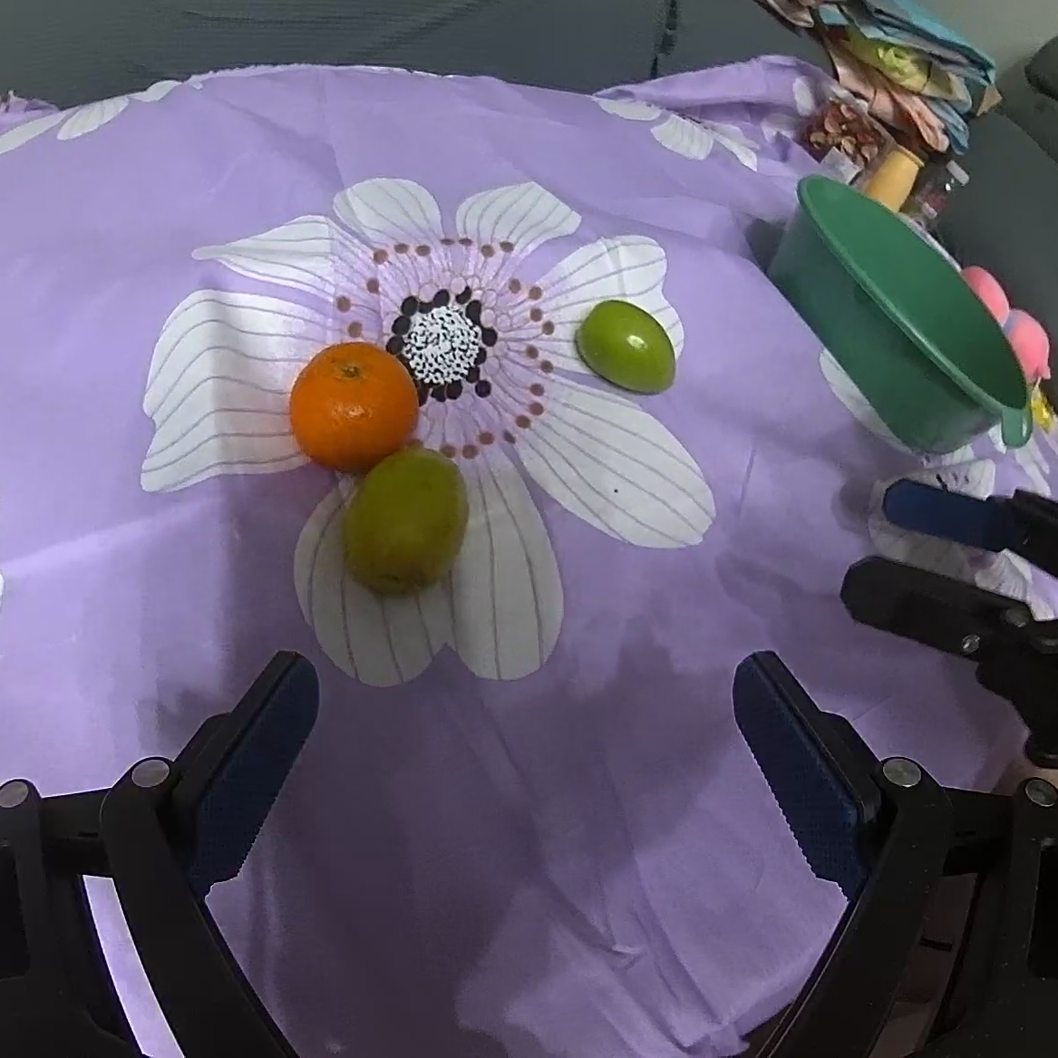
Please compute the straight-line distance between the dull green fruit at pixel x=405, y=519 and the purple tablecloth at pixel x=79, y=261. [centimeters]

Just about 21.9 cm.

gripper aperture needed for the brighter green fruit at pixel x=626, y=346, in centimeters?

Somewhere near 4.5 cm.

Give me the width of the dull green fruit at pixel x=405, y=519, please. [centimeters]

I'd estimate 3.4 cm.

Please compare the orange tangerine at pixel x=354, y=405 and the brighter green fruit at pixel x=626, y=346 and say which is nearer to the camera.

It looks like the orange tangerine is nearer.

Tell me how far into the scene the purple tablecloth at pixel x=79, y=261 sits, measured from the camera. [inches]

7.2 in or so.

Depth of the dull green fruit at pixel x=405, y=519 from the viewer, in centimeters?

14.6 cm or so.

